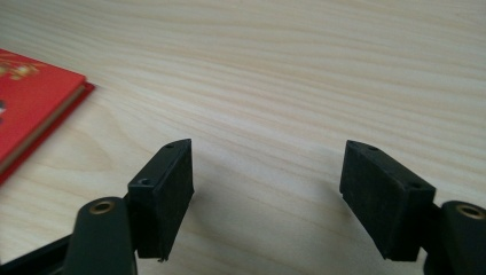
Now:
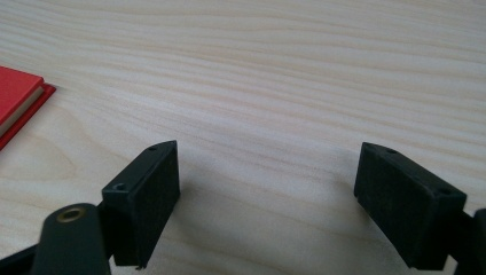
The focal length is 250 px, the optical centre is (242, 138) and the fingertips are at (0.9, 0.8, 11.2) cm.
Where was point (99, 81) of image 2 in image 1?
[135, 83]
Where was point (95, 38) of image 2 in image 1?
[133, 43]
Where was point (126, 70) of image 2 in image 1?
[160, 73]
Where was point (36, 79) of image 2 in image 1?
[78, 78]
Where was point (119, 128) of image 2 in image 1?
[151, 127]
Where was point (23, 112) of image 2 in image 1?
[66, 107]
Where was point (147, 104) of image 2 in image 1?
[177, 106]
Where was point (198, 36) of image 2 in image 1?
[228, 45]
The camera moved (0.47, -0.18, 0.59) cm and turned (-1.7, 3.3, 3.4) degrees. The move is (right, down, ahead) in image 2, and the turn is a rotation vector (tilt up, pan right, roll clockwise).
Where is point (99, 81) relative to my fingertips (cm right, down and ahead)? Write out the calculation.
Same point in image 1: (135, 83)
Lens distortion: small, but there's too little parallax to triangulate reliably
Depth by eye ~ 13.4 cm
Right of the camera = (x - centre x) * depth / focal length = (99 - 242) * 13.4 / 250 = -7.7 cm
Down from the camera = (y - centre y) * depth / focal length = (81 - 138) * 13.4 / 250 = -3.1 cm
From the fingertips = (right, down, depth) - fingertips = (-7.7, -3.1, 13.4) - (0.9, 0.8, 11.2) = (-8.6, -3.9, 2.2) cm
Would closing now pinch that exact spot? no
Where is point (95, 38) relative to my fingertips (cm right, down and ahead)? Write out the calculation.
Same point in image 1: (133, 43)
Lens distortion: small, but there's too little parallax to triangulate reliably
Depth by eye ~ 15.2 cm
Right of the camera = (x - centre x) * depth / focal length = (95 - 242) * 15.2 / 250 = -8.9 cm
Down from the camera = (y - centre y) * depth / focal length = (38 - 138) * 15.2 / 250 = -6.1 cm
From the fingertips = (right, down, depth) - fingertips = (-8.9, -6.1, 15.2) - (0.9, 0.8, 11.2) = (-9.8, -6.9, 4.0) cm
Would closing now pinch that exact spot? no
